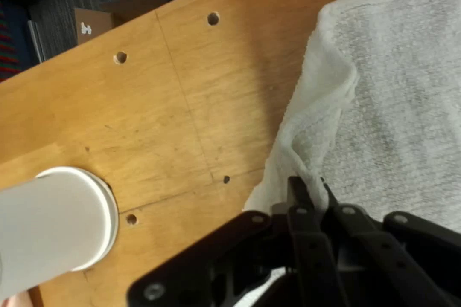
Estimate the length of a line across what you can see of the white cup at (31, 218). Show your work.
Real size ≈ 6.9 cm
Endpoints: (19, 185), (54, 276)
Apparent size = √((54 − 19)² + (276 − 185)²) = 97 px
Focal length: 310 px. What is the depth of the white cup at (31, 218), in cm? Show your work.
Depth = focal length × real size ÷ apparent size = 310 × 6.9 ÷ 97 = 22.1 cm
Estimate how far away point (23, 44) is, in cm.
121.5
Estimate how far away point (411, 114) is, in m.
0.195
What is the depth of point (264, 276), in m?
0.123
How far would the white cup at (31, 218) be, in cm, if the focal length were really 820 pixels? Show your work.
Depth = focal length × real size ÷ apparent size = 820 × 6.9 ÷ 97 = 58.3 cm
